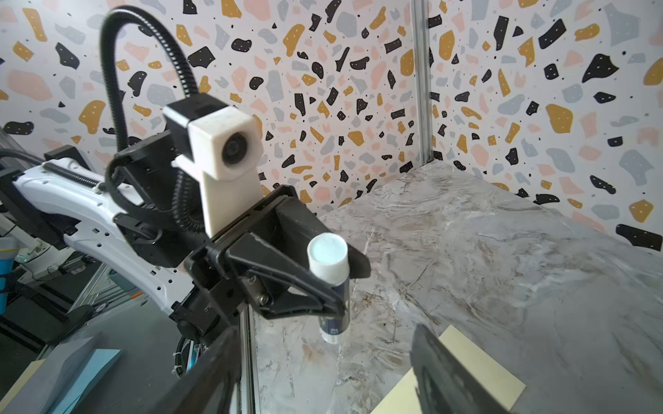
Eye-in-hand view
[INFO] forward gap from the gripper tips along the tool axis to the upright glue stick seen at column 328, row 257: 0.041m
